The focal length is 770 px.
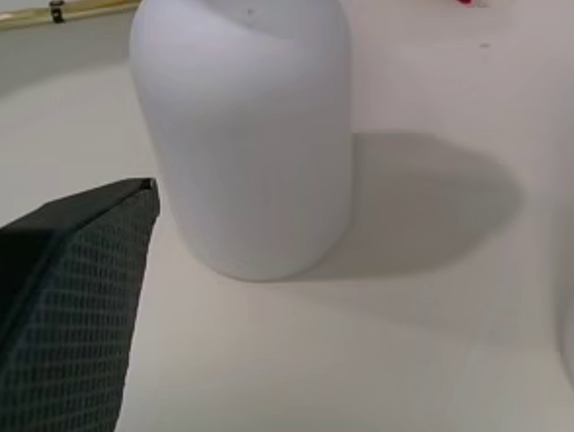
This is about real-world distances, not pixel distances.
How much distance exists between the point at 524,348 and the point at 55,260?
9.53 inches

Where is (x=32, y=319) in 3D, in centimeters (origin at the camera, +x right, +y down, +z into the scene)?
(-2.1, 0.8, 6.8)

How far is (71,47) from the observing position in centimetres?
40.4

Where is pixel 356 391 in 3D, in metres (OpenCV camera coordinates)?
(0.025, 0.062, 0.281)

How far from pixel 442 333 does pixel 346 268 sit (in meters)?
0.046

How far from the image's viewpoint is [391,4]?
0.411 meters

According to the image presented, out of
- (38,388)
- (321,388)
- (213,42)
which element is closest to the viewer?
(38,388)

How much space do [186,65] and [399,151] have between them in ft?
0.452

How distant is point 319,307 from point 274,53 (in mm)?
110

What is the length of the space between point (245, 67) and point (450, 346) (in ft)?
0.428

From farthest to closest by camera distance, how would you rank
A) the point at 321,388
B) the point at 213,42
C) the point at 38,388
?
the point at 321,388 > the point at 213,42 > the point at 38,388

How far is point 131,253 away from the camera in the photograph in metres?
0.095

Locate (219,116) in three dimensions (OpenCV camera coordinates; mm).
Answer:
(-21, -32, 245)

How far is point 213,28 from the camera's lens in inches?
9.06

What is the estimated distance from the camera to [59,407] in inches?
2.91

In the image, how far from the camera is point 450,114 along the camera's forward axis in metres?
0.359

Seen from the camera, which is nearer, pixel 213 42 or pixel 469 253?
pixel 213 42

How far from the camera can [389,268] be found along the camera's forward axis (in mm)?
311

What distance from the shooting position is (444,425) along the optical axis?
27.0cm

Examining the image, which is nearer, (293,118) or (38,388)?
(38,388)

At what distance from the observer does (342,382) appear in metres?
0.284

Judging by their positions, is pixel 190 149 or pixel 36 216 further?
pixel 190 149

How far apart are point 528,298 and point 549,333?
0.016 metres
